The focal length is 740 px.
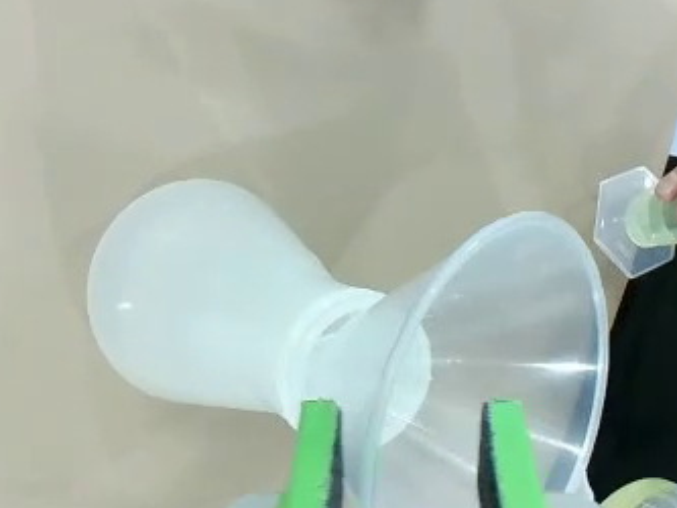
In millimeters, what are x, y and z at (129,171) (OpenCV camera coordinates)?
(-97, -38, 332)

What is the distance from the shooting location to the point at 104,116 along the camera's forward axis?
0.324 meters

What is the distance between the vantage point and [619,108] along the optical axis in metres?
0.474

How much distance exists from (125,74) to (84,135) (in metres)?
0.034

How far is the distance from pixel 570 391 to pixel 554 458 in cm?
1.8

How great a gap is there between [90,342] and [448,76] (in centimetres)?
24.0

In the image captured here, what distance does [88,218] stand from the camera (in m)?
0.326

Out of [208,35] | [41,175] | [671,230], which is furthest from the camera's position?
[671,230]

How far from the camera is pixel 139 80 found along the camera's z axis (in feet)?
1.081

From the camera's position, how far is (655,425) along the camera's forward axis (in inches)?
17.83

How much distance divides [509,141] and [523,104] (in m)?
0.026

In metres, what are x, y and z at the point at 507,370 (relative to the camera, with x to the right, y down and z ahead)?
(0.044, 0.030, 0.186)

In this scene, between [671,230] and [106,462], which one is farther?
[671,230]

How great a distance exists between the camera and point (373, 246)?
15.59 inches

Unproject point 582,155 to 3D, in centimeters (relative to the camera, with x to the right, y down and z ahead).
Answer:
(15.9, -6.5, 46.2)

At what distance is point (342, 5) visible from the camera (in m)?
0.372

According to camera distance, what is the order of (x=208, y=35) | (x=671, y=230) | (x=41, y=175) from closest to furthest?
(x=41, y=175), (x=208, y=35), (x=671, y=230)

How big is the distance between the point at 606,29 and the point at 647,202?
0.417 ft

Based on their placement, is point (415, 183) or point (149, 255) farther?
point (415, 183)

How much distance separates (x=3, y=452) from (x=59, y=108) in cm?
16.2

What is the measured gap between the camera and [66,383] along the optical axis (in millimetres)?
328

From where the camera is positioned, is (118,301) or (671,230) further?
(671,230)

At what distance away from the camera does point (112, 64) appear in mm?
322
